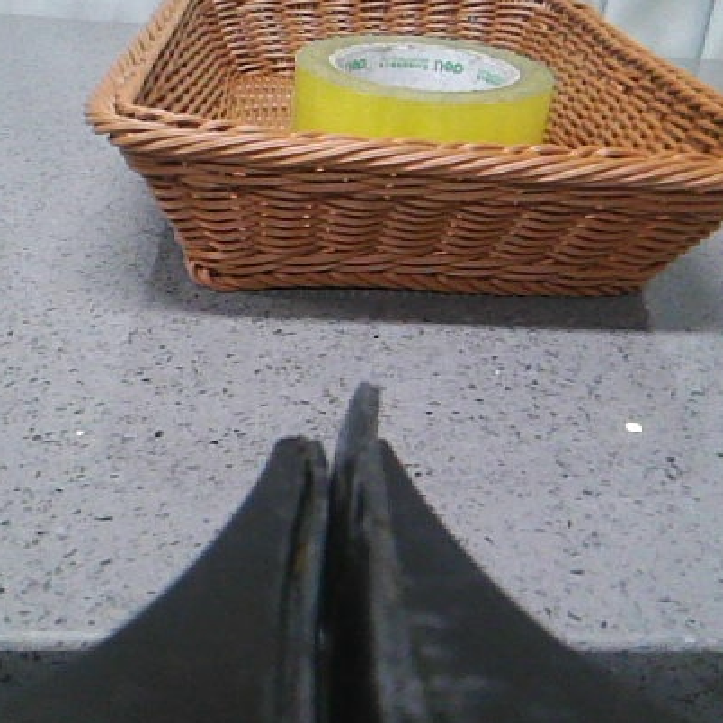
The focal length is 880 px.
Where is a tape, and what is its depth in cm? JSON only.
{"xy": [430, 98], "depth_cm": 33.2}
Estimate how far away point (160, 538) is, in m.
0.207
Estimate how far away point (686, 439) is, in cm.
25.7
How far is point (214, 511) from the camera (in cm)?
21.6
